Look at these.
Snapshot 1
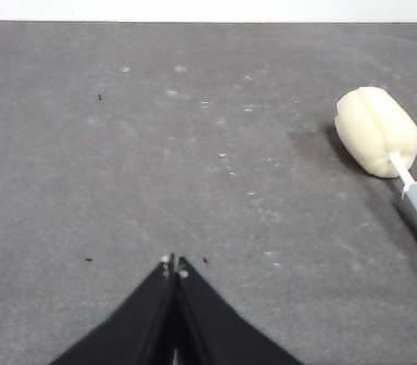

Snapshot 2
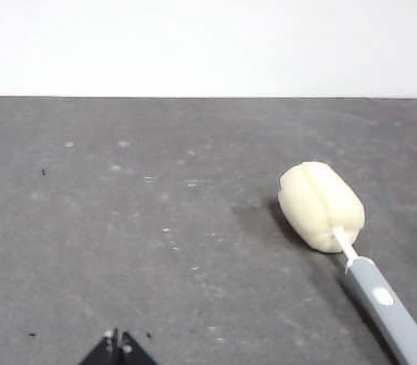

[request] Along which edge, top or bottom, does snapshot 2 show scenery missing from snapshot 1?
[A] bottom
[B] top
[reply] [B]
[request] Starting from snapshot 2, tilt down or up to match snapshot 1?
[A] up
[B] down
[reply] [B]
